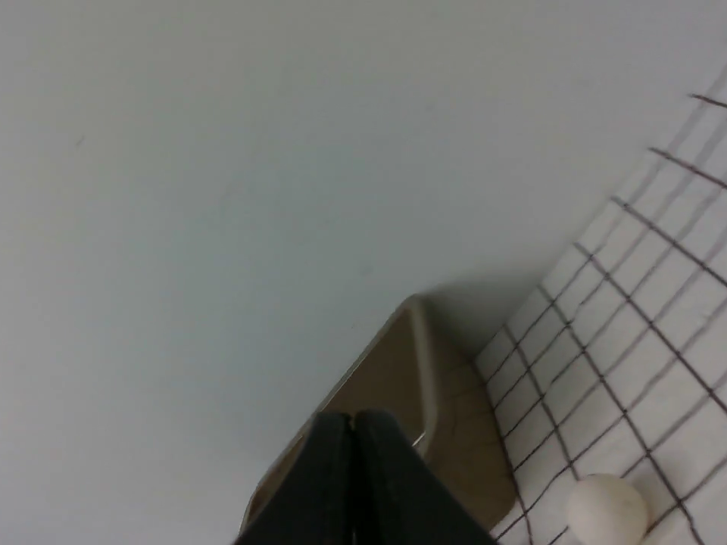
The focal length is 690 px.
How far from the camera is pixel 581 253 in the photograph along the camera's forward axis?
0.60 metres

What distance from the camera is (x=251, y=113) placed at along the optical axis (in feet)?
1.76

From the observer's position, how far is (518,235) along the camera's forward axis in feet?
1.94

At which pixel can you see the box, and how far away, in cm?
(438, 402), 48.5 cm

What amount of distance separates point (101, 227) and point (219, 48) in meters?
0.18

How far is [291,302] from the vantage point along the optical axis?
61.0cm

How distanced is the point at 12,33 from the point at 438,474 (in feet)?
1.42

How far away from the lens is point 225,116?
0.54 m

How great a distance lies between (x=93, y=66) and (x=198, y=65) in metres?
0.08

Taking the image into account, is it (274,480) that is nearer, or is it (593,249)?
(593,249)

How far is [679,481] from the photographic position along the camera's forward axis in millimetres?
385

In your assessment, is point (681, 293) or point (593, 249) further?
point (593, 249)

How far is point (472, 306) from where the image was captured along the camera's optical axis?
621mm

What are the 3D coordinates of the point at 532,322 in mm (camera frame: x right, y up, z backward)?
(152, -45, -627)

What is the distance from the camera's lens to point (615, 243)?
0.59 meters

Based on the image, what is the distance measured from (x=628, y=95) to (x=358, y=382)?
0.33 m

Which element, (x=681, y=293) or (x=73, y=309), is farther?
(x=73, y=309)

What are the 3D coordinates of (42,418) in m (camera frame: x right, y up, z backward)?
(-0.311, -0.142, -0.653)

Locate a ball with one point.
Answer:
(606, 509)
